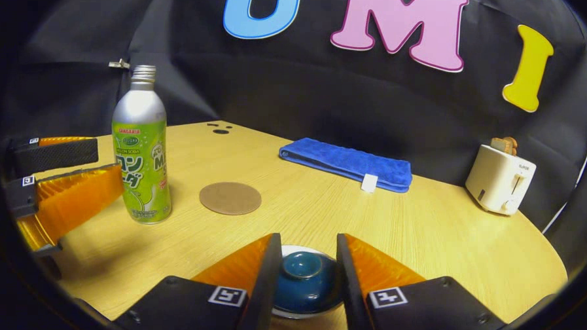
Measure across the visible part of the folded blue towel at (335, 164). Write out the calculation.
Real size ≈ 37.0 cm
Edges: (279, 151), (411, 182)
Size in pixels = sqrt((411 - 279)^2 + (182 - 151)^2) = 136 px
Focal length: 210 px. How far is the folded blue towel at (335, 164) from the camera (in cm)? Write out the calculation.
Depth = focal length * real size / size in pixels = 210 * 37.0 / 136 = 57.1 cm
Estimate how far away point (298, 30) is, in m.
0.59
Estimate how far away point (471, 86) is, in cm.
45.2
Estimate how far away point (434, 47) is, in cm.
45.2
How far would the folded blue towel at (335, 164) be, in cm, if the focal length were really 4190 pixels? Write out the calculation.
Depth = focal length * real size / size in pixels = 4190 * 37.0 / 136 = 1139.9 cm
